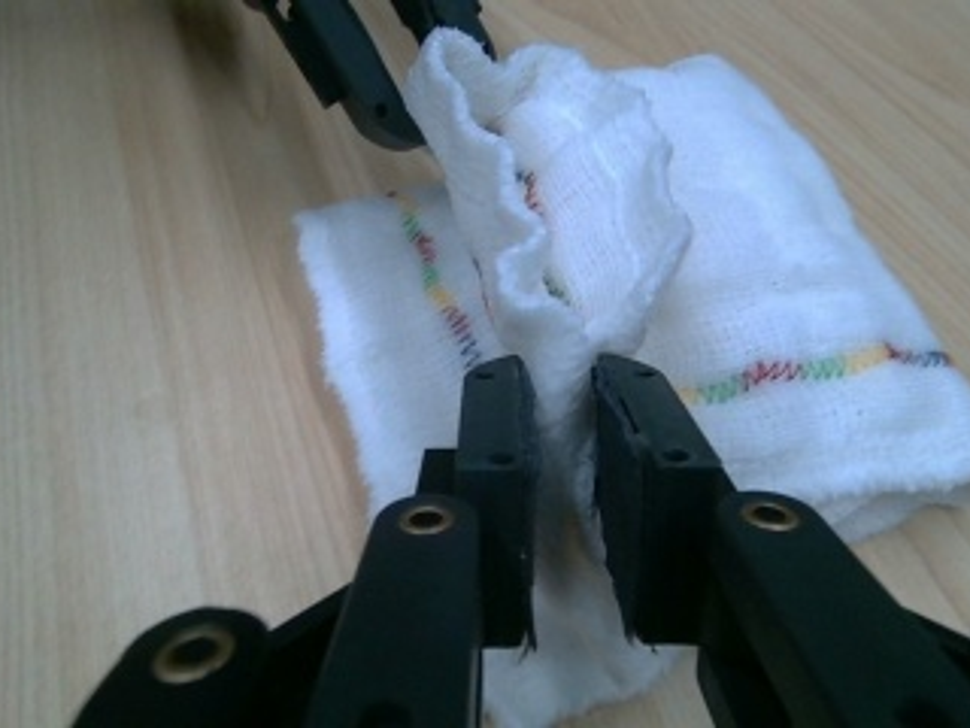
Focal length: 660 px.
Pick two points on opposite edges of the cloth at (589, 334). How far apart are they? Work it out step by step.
True size ≈ 12.2 cm
Edges: (362, 465), (837, 191)
Size in the image = sqrt((837 - 362)^2 + (465 - 191)^2) = 548 px
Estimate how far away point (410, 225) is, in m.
0.16
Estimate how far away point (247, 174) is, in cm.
19.7
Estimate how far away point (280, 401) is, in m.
0.16
